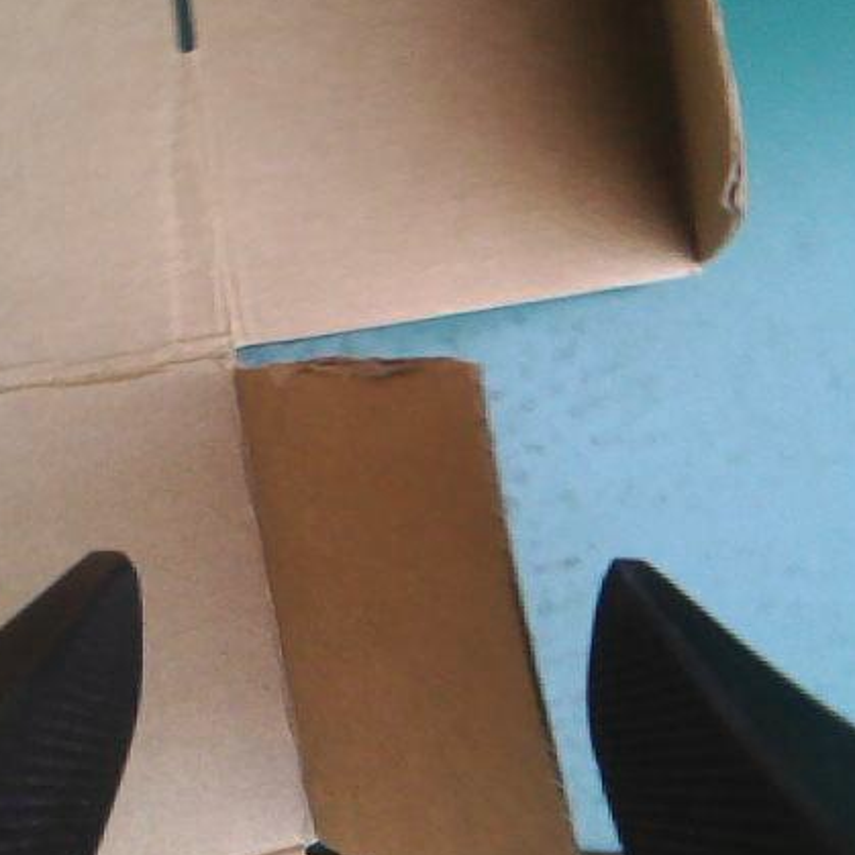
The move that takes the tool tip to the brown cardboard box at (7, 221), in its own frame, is 71 mm to the left, 29 mm up and 94 mm forward.
